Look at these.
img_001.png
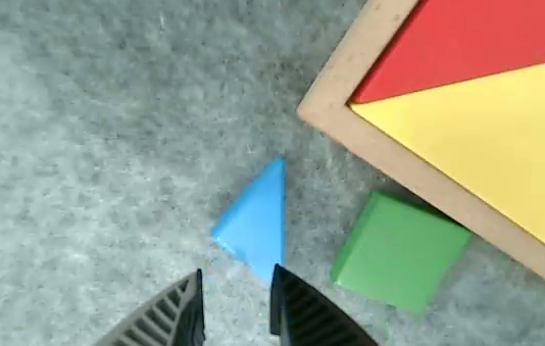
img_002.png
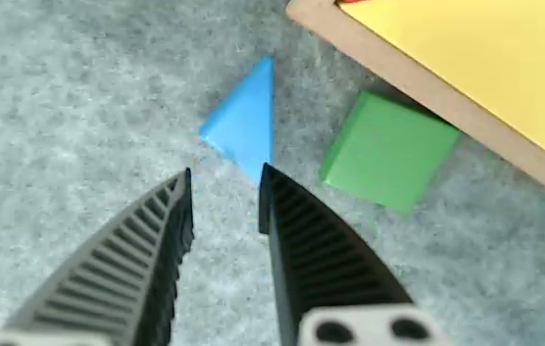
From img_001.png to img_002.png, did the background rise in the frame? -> yes
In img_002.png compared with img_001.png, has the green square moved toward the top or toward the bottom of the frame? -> toward the top
